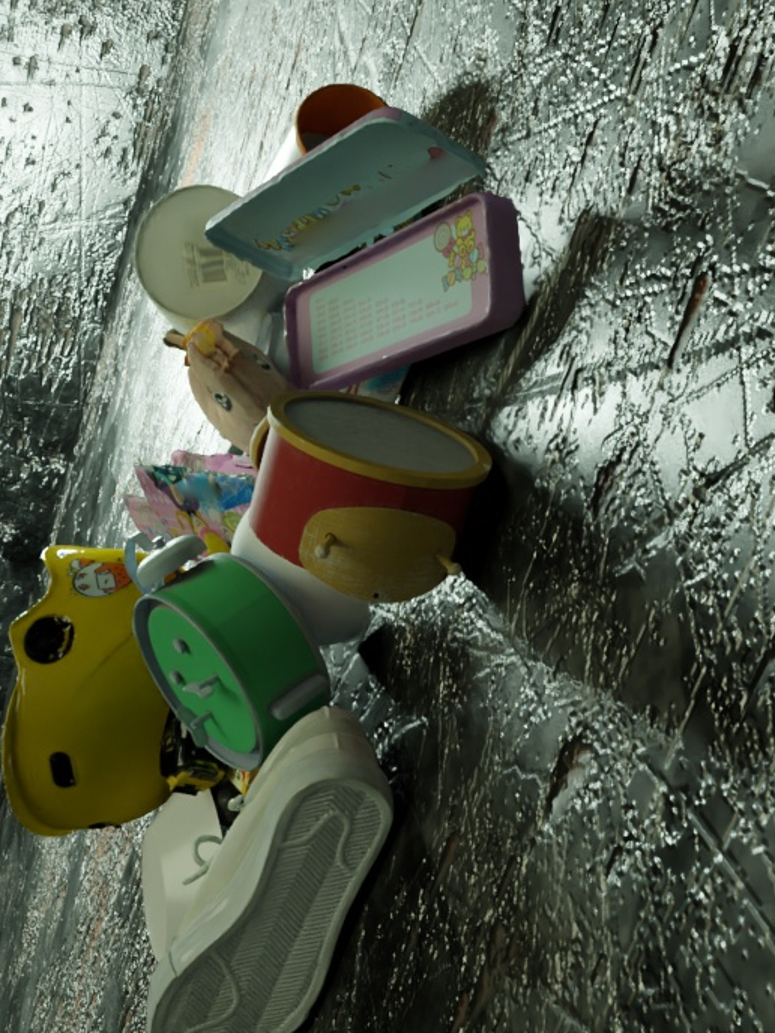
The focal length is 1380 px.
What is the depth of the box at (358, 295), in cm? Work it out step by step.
Edge pixels: (285, 348), (517, 215)
Real span: about 15.4 cm
Apparent span = sqrt((517 - 285)^2 + (348 - 215)^2) = 267 px
Depth = focal length * real span / apparent span = 1380 * 15.4 / 267 = 79.6 cm
